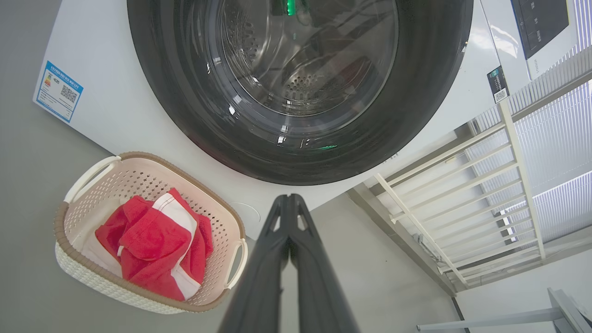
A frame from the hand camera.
Where in the image can you see the basket?
column 74, row 273
Distance of point column 356, row 29 from the lens?
~33.3 cm.
So how far away from us is the white railing in this picture?
~162.6 cm.
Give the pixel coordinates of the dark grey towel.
Not visible.
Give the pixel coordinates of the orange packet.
Not found.
Give me the depth of point column 207, row 164.
~47.5 cm.
